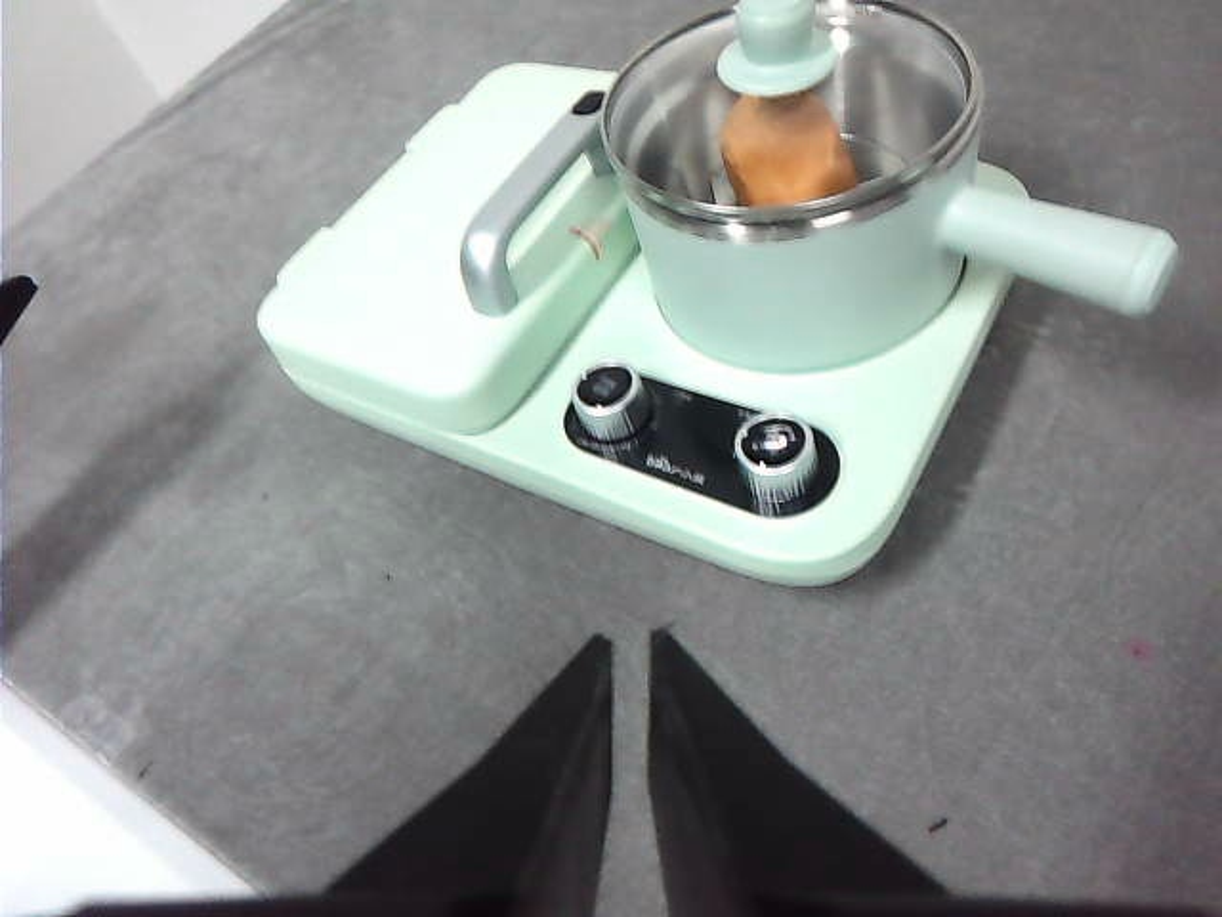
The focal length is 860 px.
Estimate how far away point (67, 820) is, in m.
0.41
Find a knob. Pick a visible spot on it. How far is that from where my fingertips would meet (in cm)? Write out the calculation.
Where the fingertips would meet: at (633, 662), depth ≈ 12.3 cm
Knob: at (608, 392), depth ≈ 38.7 cm
Forward = object depth - fingertip depth = 38.7 - 12.3 = 26.4 cm
Right of the fingertips ≈ -0.9 cm
Down from the fingertips ≈ -5.8 cm
Total distance = √(forward² + right² + down²) = √(26.4² + (-0.9)² + (-5.8)²) = 27.0 cm
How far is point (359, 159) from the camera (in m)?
0.70
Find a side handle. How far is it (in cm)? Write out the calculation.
Pixel: (1114, 262)
Opposite edges: (1049, 285), (1068, 209)
Apparent span = √((1068 - 1049)² + (285 - 209)²) = 78 px
True span ≈ 2.9 cm
Distance from the camera = focal length · true span / apparent span = 860 · 2.9 / 78 = 32.0 cm
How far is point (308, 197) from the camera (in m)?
0.68
